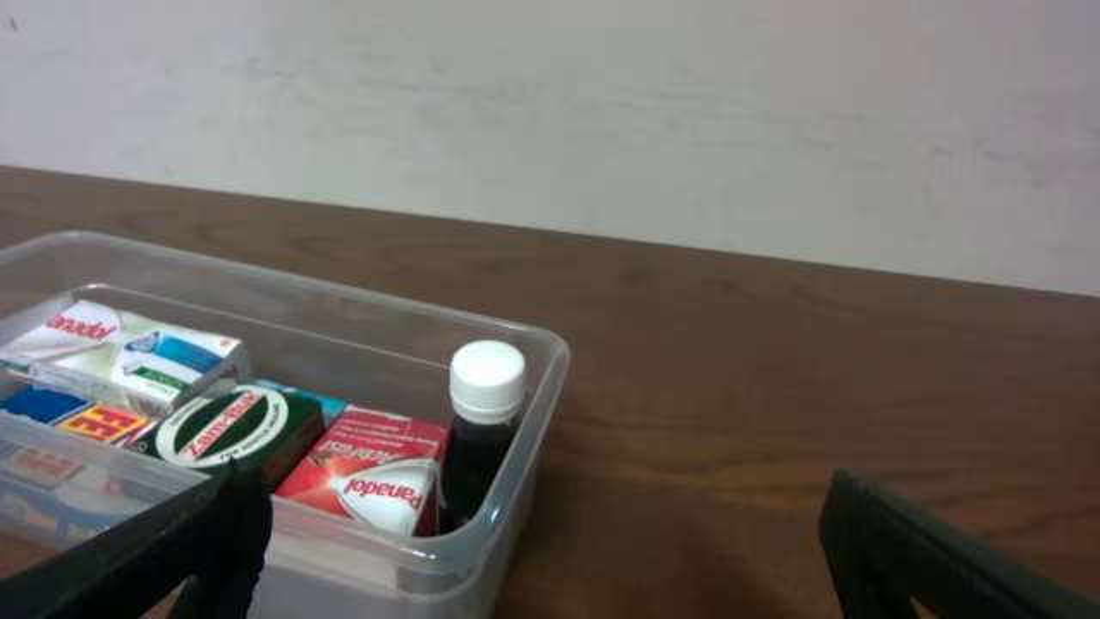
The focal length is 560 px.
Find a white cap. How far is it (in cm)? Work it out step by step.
Location: (487, 363)
Opposite edges: (488, 341), (488, 423)
Size in pixels = 423 - 341 = 82 px
Real size ≈ 3.4 cm
Depth = focal length · real size / size in pixels = 560 · 3.4 / 82 = 23.2 cm
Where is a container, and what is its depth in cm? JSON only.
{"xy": [356, 344], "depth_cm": 30.9}
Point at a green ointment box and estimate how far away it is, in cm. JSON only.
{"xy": [258, 427], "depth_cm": 25.9}
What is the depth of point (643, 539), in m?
0.288
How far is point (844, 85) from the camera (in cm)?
49.4
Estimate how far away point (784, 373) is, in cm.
41.9
